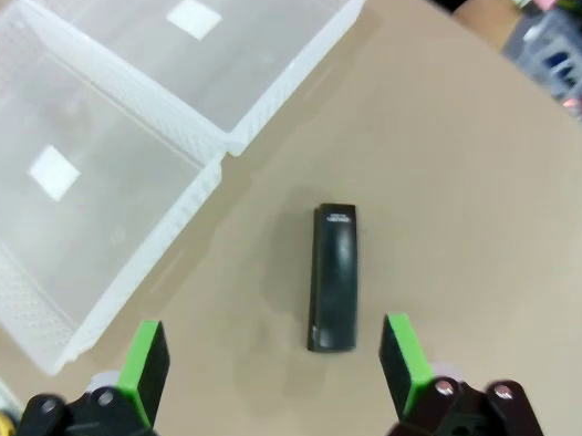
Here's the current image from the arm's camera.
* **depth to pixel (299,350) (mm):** 320
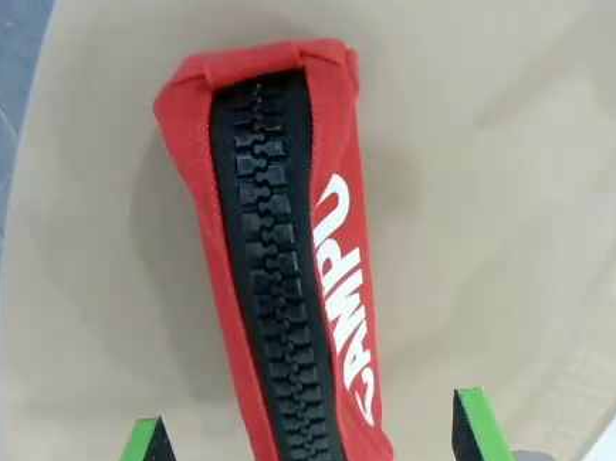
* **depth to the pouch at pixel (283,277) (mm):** 139
